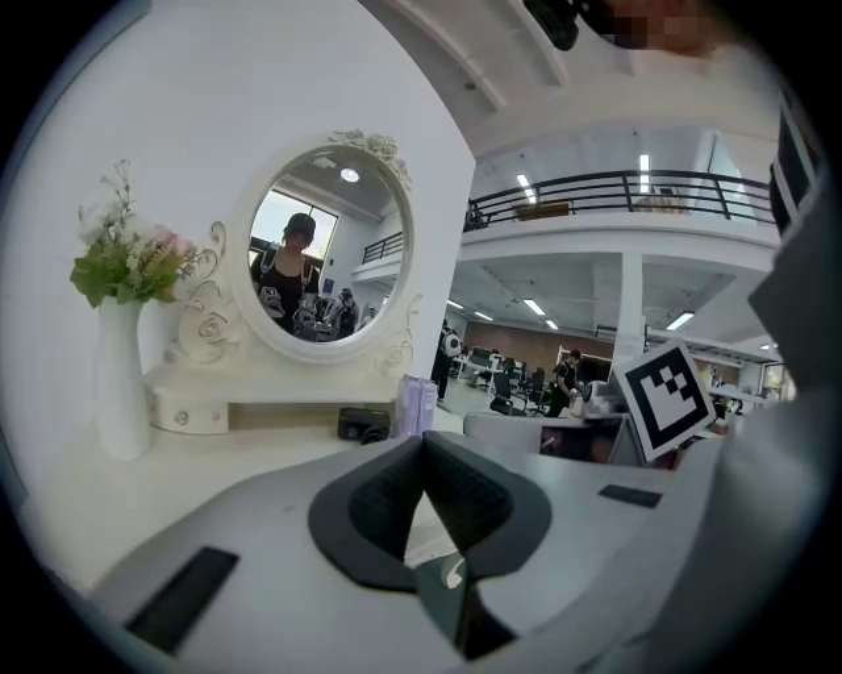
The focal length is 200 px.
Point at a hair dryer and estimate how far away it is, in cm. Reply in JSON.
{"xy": [363, 425], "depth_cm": 40.4}
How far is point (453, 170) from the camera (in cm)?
73.0
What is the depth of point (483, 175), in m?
3.898
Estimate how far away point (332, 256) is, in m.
0.499
